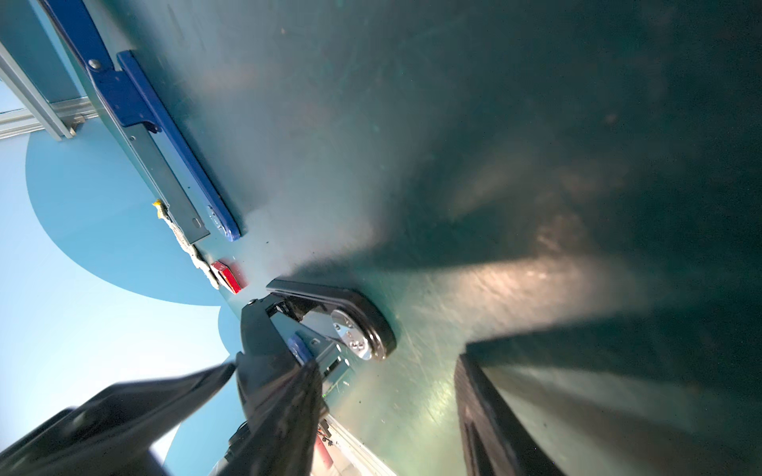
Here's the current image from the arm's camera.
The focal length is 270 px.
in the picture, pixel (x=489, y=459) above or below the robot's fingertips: below
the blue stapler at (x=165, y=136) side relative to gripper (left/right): left
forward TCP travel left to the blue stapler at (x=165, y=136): 15.3 cm
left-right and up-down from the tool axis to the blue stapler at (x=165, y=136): 16.8 cm left; 4.7 cm up
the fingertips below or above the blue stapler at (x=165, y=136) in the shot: below
